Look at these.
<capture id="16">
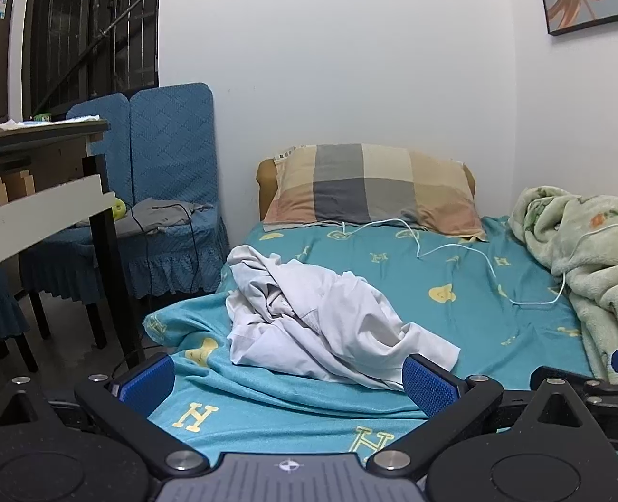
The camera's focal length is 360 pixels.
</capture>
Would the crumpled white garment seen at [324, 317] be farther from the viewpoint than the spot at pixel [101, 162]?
Nope
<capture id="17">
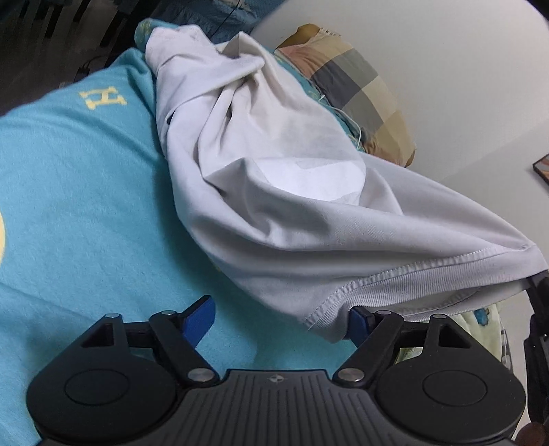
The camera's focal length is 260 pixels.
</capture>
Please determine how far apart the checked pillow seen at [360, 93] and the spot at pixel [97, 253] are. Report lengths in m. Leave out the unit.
1.023
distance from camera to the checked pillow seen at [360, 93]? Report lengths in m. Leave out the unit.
0.851
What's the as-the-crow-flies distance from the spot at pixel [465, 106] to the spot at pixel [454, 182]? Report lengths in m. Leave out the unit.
0.435
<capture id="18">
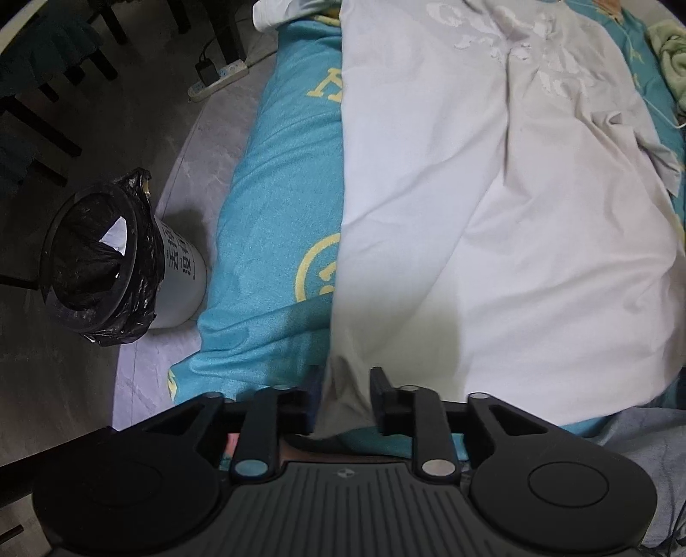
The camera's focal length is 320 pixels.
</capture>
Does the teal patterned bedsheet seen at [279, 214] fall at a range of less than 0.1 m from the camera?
Nope
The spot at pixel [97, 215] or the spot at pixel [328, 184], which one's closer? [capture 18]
spot at pixel [328, 184]
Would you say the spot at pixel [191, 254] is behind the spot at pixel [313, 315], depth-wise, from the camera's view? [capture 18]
Yep
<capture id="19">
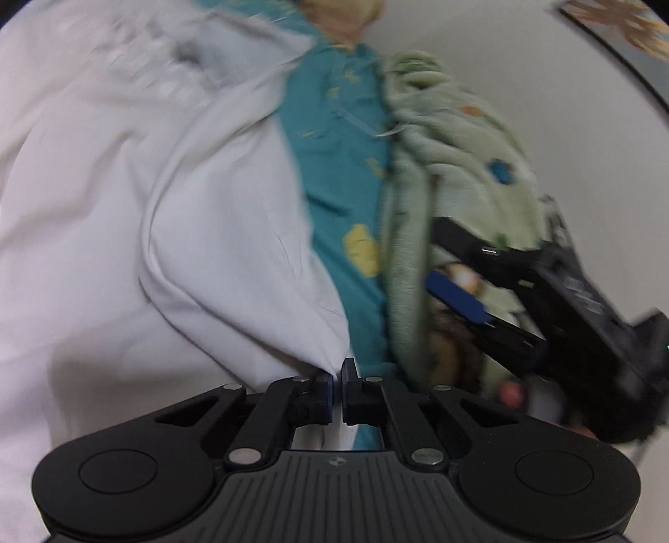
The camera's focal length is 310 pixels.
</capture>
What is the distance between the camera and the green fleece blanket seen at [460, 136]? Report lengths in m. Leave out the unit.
0.451
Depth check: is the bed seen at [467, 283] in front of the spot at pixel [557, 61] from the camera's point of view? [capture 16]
Yep
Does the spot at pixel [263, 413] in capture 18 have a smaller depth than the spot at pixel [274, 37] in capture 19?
Yep
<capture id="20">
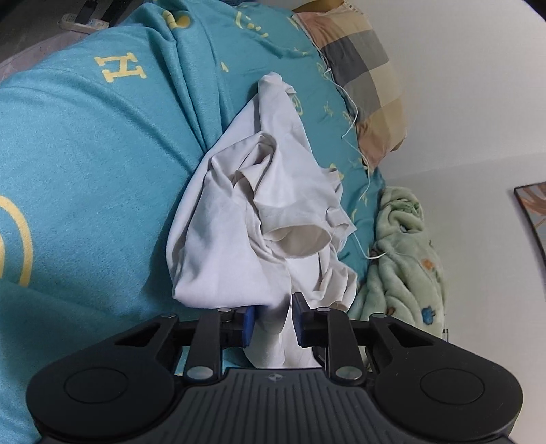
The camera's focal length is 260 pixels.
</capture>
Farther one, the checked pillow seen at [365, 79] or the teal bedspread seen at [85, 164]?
checked pillow
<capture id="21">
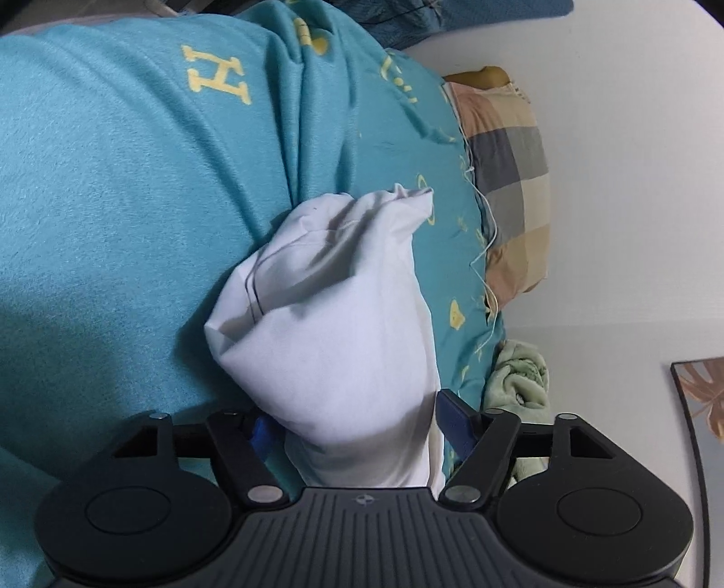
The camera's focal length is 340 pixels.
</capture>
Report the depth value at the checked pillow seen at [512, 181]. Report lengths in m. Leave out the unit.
0.867
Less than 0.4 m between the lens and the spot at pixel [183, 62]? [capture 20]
Yep
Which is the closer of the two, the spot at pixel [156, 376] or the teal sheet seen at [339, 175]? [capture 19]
spot at pixel [156, 376]
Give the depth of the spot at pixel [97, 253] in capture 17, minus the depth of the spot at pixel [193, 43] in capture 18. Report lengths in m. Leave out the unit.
-0.557
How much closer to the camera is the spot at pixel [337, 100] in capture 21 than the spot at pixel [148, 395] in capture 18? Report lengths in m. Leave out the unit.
0.431
